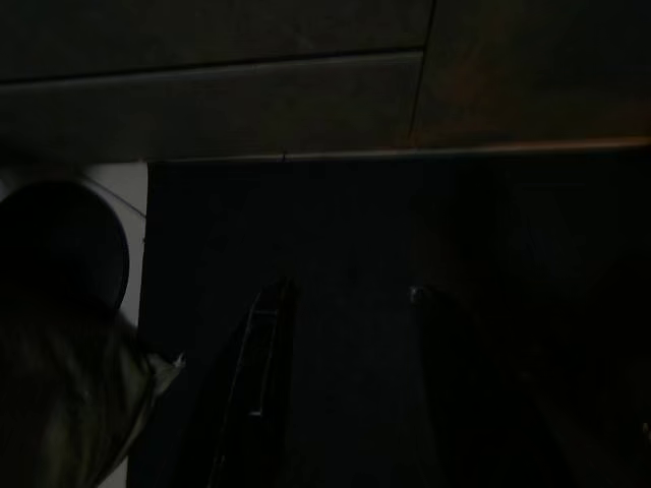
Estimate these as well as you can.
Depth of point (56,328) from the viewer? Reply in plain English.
Estimated at 24.4 in.
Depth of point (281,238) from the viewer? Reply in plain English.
Estimated at 27.6 in.
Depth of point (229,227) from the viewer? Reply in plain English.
Estimated at 28.5 in.
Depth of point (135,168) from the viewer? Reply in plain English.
Estimated at 30.9 in.
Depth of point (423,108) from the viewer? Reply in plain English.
Estimated at 19.3 in.
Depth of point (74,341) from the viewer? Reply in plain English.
Estimated at 24.7 in.
